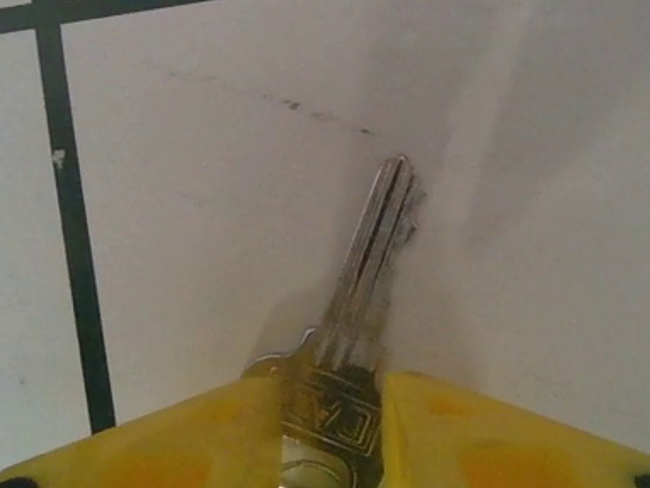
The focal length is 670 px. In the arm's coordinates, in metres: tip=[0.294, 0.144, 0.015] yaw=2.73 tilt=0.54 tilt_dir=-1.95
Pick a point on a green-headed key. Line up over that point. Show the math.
Green-headed key: pixel (373, 247)
Spot straight below the gripper: (333, 400)
Error right in the image ≈ 0.007 m
Error up in the image ≈ 0.022 m
Image right, in the arm's axes = (cos(yaw), sin(yaw)) = (cos(2.73), sin(2.73)) = (-0.916, 0.400)
Image up, in the arm's axes = (-sin(yaw), cos(yaw)) = (-0.400, -0.916)
Move = error right × image right + error up × image up = 0.007 × (-0.916, 0.400) + 0.022 × (-0.400, -0.916) = (-0.015, -0.017) m
Goal = tip + move = (0.294, 0.144) + (-0.015, -0.017) = (0.279, 0.127) m
Distance to move = √((-0.015)² + (-0.017)²) = 0.023 m
Lined up to begin with (within 0.02 m)? 0.023 ≥ 0.02, so no
